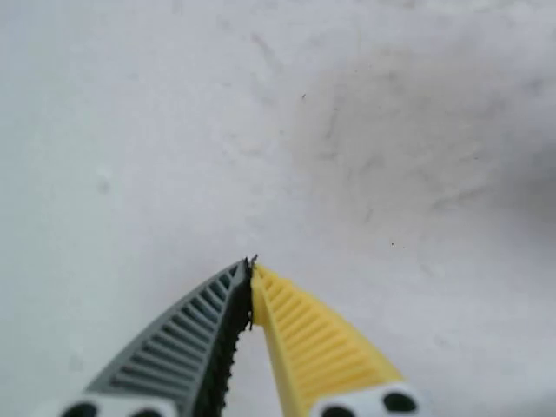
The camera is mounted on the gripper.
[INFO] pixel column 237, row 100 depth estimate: 22.2 cm
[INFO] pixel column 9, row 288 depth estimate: 31.5 cm
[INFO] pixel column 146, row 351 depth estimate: 9.2 cm
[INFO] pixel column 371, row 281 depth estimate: 22.0 cm
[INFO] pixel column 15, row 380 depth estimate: 33.8 cm
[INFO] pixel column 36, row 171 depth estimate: 28.0 cm
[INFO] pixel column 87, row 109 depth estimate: 25.6 cm
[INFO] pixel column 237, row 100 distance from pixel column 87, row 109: 10.6 cm
